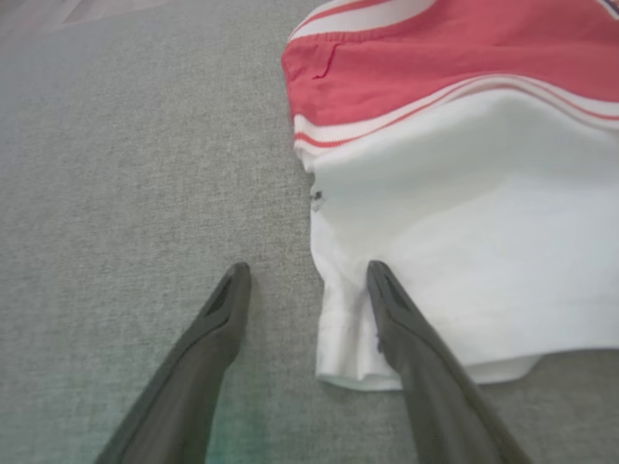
Of point (169, 174) and point (215, 325), the camera is closer to point (215, 325).
Depth-wise, of point (249, 144) and point (514, 198), the nearer is point (514, 198).
The z-distance from the camera to point (255, 271) is 4.0 inches.
